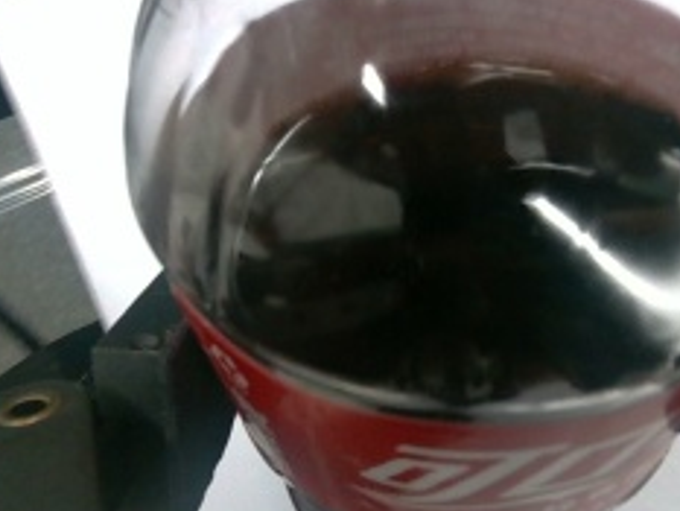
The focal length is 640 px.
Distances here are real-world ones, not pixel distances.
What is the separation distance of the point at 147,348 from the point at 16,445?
1.6cm

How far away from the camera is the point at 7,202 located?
120.9 centimetres

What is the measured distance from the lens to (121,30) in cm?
35.7

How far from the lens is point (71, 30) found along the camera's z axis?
0.366 meters

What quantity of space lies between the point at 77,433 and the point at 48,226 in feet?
3.963

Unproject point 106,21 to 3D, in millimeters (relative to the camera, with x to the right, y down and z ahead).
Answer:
(-132, -133, 365)

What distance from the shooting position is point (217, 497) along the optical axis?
0.188 m

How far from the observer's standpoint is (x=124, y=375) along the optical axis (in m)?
0.074

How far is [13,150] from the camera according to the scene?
4.325 ft

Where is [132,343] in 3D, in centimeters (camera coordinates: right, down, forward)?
(-2.4, 1.0, 7.5)

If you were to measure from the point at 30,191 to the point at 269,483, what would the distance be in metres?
1.188

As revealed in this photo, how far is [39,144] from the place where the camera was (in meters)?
0.305

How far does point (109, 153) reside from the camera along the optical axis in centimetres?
29.2

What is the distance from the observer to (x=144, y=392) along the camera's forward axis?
74 mm

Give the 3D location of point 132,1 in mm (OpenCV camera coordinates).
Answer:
(-121, -150, 378)
